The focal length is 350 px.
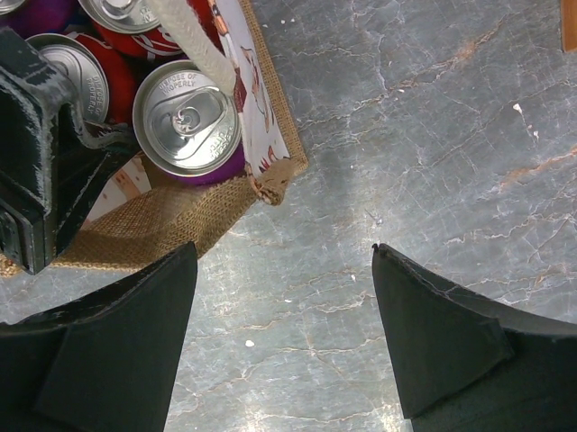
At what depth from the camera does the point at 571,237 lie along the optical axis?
0.272m

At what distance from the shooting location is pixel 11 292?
1.073 feet

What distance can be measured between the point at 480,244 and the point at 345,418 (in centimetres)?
19.8

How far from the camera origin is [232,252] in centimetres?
30.0

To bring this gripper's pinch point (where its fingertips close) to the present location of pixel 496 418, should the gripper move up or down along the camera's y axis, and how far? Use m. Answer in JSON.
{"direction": "down", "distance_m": 0.020}

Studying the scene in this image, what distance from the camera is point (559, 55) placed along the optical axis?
0.248 metres

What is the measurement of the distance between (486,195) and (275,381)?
24.1 cm

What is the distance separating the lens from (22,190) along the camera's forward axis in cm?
11.4

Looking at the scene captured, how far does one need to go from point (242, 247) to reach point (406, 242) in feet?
0.444

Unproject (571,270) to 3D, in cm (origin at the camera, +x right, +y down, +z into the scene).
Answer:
(22.5, 4.3, 27.7)

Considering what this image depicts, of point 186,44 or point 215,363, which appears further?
point 215,363

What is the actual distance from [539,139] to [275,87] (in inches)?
7.94

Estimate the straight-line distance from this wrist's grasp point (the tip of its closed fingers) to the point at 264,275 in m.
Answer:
0.157

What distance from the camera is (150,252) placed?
165mm

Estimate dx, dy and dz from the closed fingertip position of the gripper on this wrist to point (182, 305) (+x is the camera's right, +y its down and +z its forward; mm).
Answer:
(-38, 16, -18)

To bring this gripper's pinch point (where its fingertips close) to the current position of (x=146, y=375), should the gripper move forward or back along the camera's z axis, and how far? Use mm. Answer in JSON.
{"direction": "back", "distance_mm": 49}

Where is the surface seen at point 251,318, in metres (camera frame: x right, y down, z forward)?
(-0.033, 0.089, 0.311)

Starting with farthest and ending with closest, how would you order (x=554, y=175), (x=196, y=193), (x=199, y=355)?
(x=199, y=355) → (x=554, y=175) → (x=196, y=193)

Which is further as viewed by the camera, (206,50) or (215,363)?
(215,363)

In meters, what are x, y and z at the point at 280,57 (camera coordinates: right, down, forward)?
(-0.006, -0.121, 0.265)

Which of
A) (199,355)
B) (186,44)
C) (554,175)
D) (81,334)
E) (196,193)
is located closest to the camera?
(81,334)

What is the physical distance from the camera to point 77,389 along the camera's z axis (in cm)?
7.0

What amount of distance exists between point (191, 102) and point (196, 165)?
0.097ft

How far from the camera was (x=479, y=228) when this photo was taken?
0.277 meters

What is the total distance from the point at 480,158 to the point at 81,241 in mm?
272

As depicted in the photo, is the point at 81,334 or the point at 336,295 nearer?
the point at 81,334

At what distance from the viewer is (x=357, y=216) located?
0.284m
